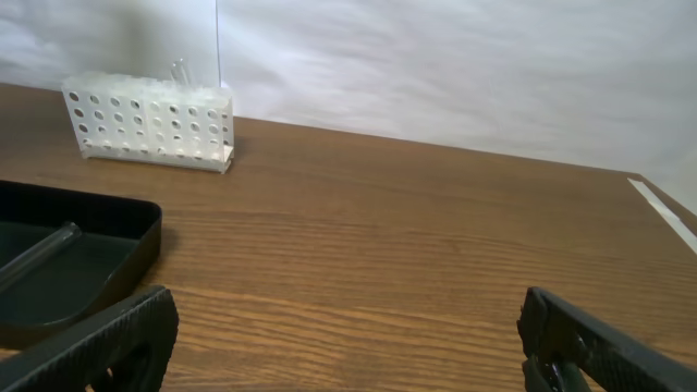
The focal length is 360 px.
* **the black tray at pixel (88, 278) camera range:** 11.5 inches.
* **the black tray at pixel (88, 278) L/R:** Left.
